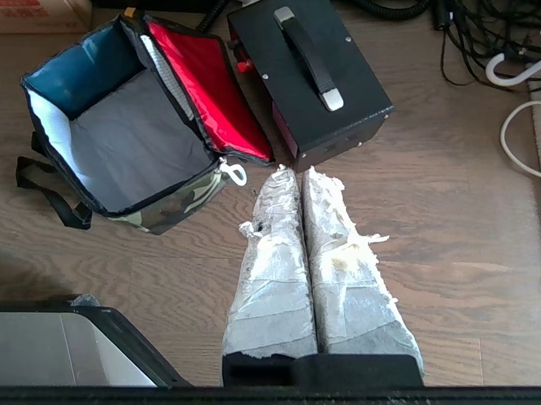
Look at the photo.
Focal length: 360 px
<question>What's the camera's distance to point x=132, y=284, in centimetres? Answer in JSON.</question>
<answer>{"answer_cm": 65.5}</answer>
<question>What's the camera's distance to point x=121, y=372, in centimetres? Answer in JSON.</question>
<answer>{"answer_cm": 41.1}</answer>
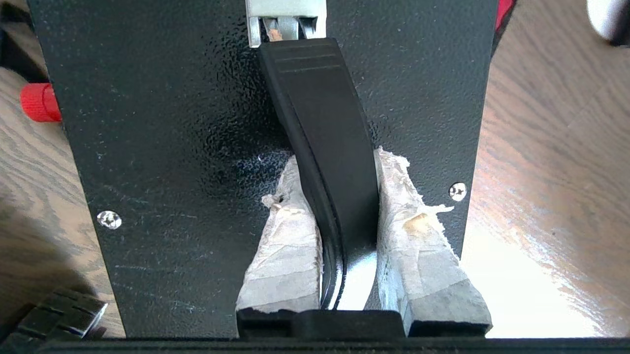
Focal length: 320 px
<question>What's the camera's distance to point x=552, y=212, in centimetres? Answer in JSON.</question>
<answer>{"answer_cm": 43.4}</answer>
<question>What's the camera's distance to point x=37, y=239, in centimetres? Answer in JSON.</question>
<answer>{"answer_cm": 36.7}</answer>
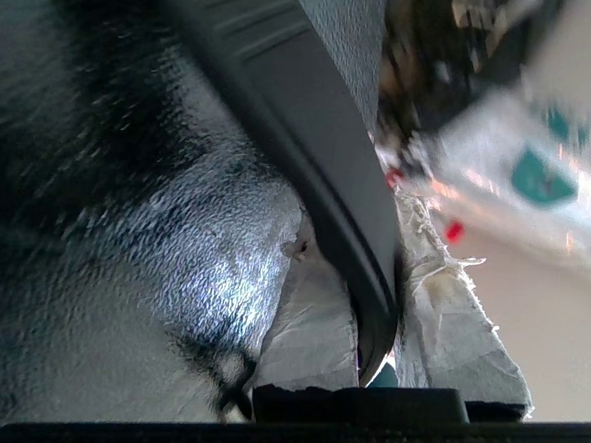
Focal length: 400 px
<question>What's the camera's distance to point x=21, y=211, in centimetres? Answer in JSON.</question>
<answer>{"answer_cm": 17.6}</answer>
<question>What's the camera's distance to point x=423, y=144, in centimetres? Answer in JSON.</question>
<answer>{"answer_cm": 48.4}</answer>
